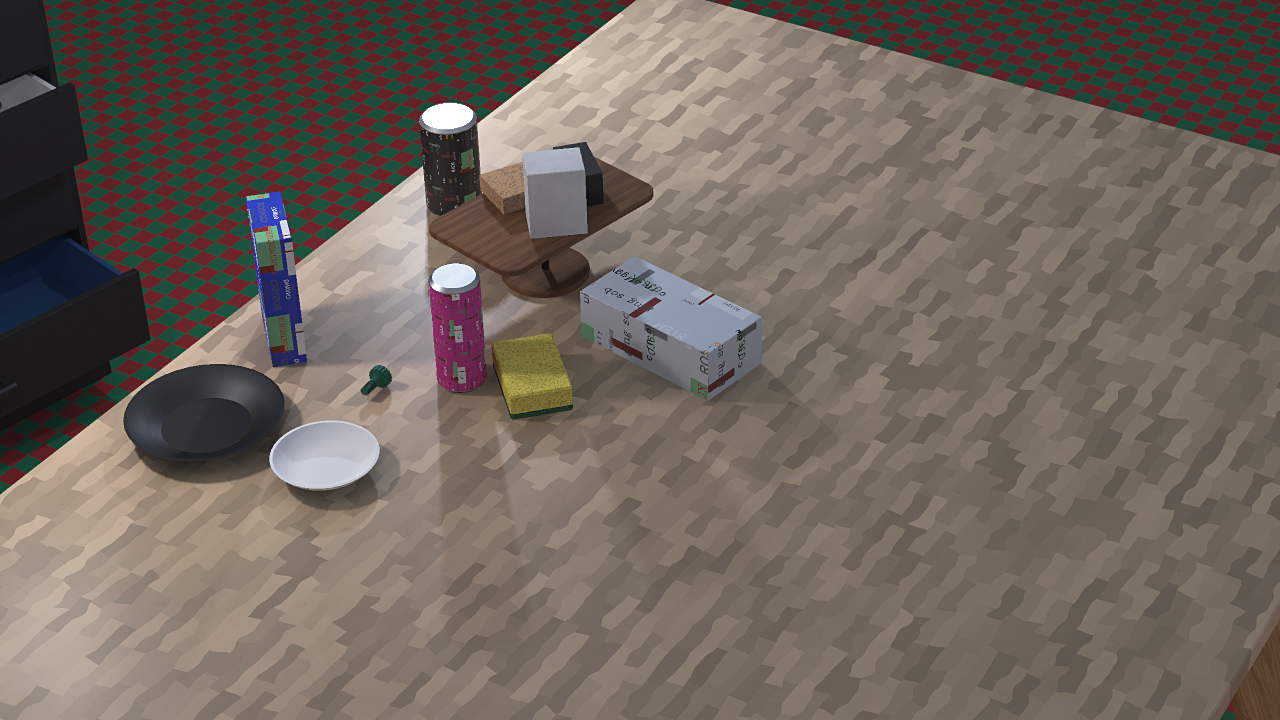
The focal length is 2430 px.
Question: The bolt at pixel <377, 379> is less than 5 metres from camera, true? Answer yes or no.
Answer: Yes

Question: Checking: how far is the plate at pixel <204, 412> from my camera right now? (Unit: m)
Answer: It's roughly 2.54 metres from the lens.

Question: Find the difference in distance from the camera, the point at <140, 301> versus the point at <691, 96>. (Unit: m)
Answer: About 0.71 metres.

Question: How far apart, point to point, are the bolt at pixel <377, 379> and the box at pixel <276, 279>? (Unit: m)
Answer: Around 0.15 metres.

Question: Is the box at pixel <276, 279> in excess of 4 metres from the lens? Answer yes or no.
Answer: No

Question: Estimate the true distance between the point at <140, 301> and the plate at pixel <204, 412>. (Unit: m)
Answer: Somewhere around 1.28 metres.

